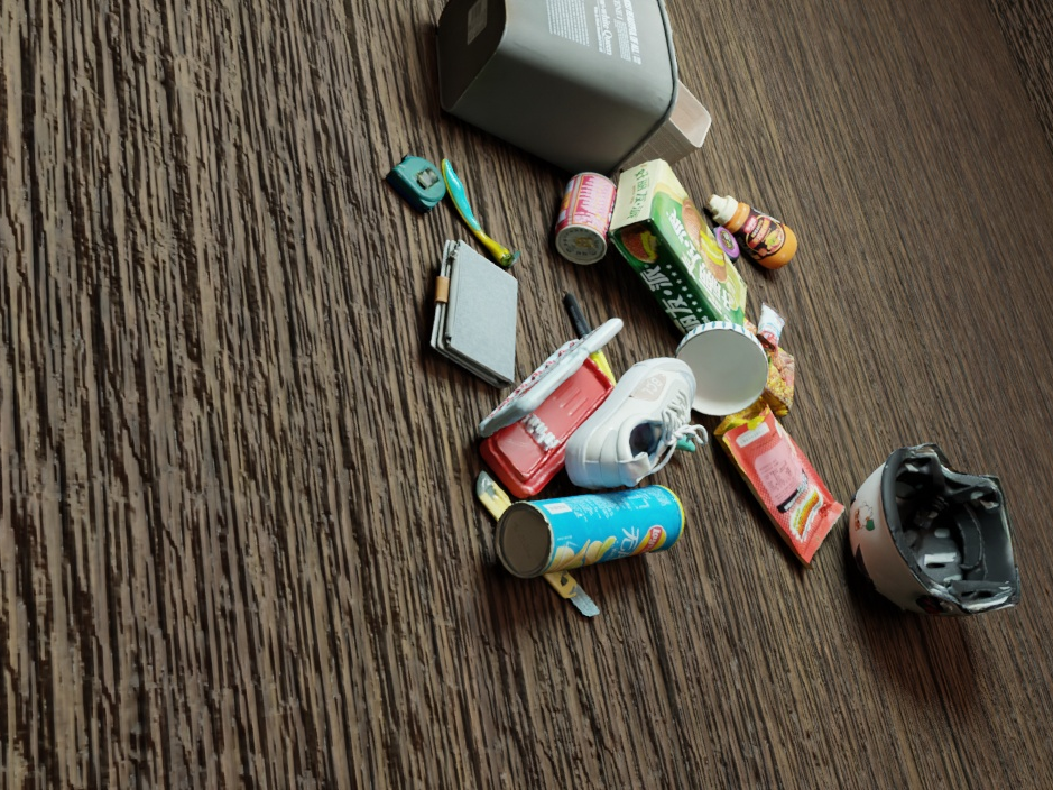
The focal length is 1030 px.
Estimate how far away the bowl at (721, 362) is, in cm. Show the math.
Opposite edges: (721, 320), (721, 416)
True size across the line of sight: about 11.7 cm
Apparent size = 416 - 320 = 96 px
Depth = focal length * true size / apparent size = 1030 * 11.7 / 96 = 125.5 cm
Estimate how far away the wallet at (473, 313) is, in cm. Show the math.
Opposite edges: (448, 241), (512, 384)
True size across the line of sight: about 16.0 cm
Apparent size = sqrt((512 - 448)^2 + (384 - 241)^2) = 157 px
Depth = focal length * true size / apparent size = 1030 * 16.0 / 157 = 105.0 cm
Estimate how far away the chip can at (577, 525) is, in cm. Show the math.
Opposite edges: (494, 543), (683, 520)
True size across the line of sight: about 18.6 cm
Apparent size = sqrt((683 - 494)^2 + (543 - 520)^2) = 190 px
Depth = focal length * true size / apparent size = 1030 * 18.6 / 190 = 100.8 cm
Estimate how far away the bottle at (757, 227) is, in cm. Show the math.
Opposite edges: (711, 196), (792, 259)
True size across the line of sight: about 14.8 cm
Apparent size = sqrt((792 - 711)^2 + (259 - 196)^2) = 103 px
Depth = focal length * true size / apparent size = 1030 * 14.8 / 103 = 148.0 cm
